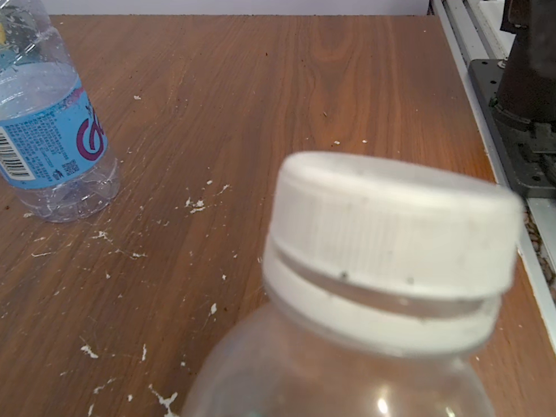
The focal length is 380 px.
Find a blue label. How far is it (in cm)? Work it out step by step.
Location: (43, 147)
Edges: (29, 114), (54, 185)
Size in the image = √((54 − 29)² + (185 − 114)²) = 75 px
Actual size ≈ 4.5 cm
Depth = focal length × actual size / size in the image = 380 × 4.5 / 75 = 22.8 cm
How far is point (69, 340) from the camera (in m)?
0.222
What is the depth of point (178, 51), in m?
0.484
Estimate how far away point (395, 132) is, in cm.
35.0
